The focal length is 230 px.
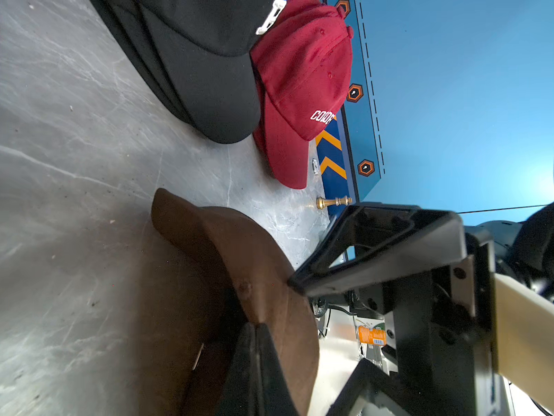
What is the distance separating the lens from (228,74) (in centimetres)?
22.1

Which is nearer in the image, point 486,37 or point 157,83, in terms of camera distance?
point 157,83

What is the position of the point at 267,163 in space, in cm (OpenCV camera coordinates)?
(-1.6, -6.5, 36.5)

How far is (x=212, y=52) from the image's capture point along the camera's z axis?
195 mm

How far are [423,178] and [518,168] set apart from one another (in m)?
0.179

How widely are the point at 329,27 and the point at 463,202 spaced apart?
0.567m

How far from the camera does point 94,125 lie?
0.469 ft

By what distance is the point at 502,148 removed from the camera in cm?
58.4

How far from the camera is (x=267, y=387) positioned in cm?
6.4

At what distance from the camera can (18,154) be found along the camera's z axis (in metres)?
0.109

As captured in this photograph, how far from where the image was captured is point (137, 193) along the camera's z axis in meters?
0.166

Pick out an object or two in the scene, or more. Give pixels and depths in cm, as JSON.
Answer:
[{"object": "red COLORADO cap", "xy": [302, 71], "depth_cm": 29.3}, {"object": "black cap", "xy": [198, 54], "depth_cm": 18.7}]

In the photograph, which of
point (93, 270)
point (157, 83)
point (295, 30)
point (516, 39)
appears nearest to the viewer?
point (93, 270)

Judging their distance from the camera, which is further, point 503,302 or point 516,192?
point 516,192

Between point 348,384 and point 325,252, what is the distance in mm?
95

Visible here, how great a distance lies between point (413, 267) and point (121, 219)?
17.8 centimetres

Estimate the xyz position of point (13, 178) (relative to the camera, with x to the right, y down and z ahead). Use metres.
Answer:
(-0.135, -0.014, 0.107)

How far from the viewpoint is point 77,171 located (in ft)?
0.434
